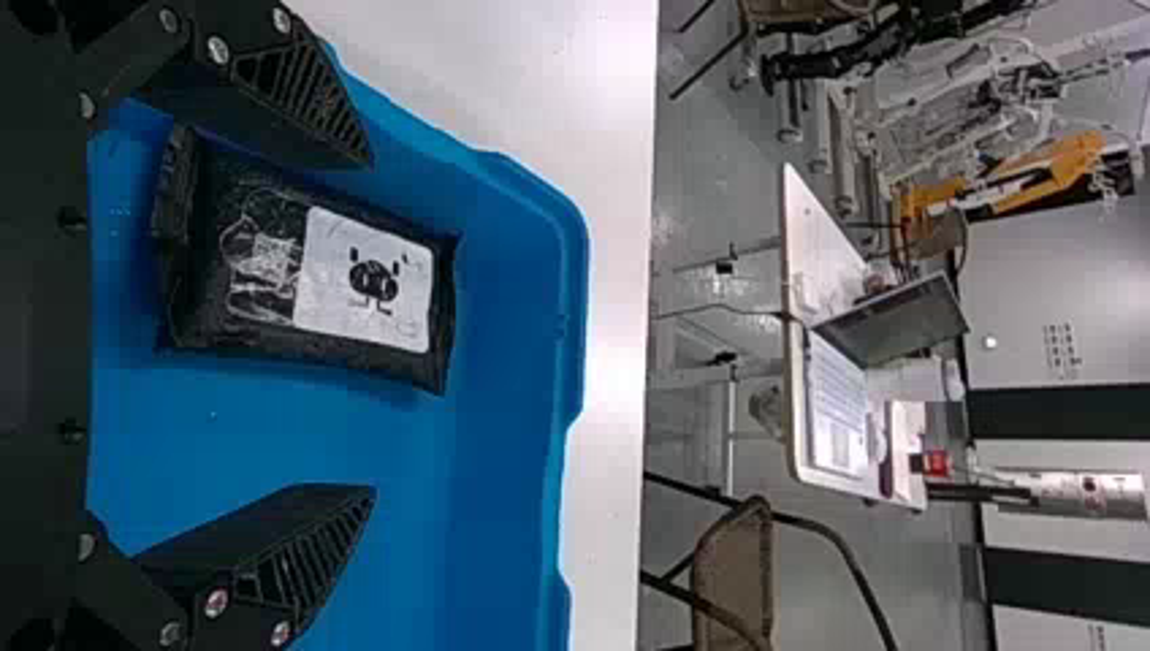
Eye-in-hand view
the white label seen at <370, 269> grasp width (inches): 2.5
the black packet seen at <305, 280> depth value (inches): 9.7
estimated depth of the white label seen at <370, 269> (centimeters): 27.2
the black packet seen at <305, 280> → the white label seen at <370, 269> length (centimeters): 3.2
